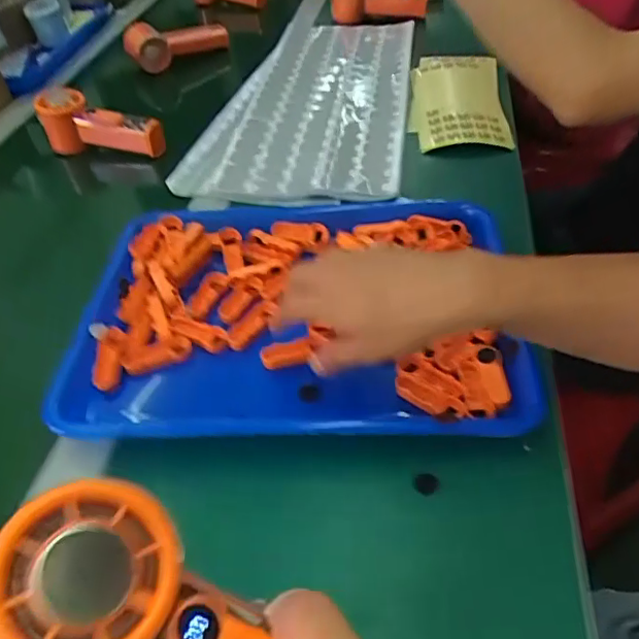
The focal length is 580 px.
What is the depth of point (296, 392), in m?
0.45
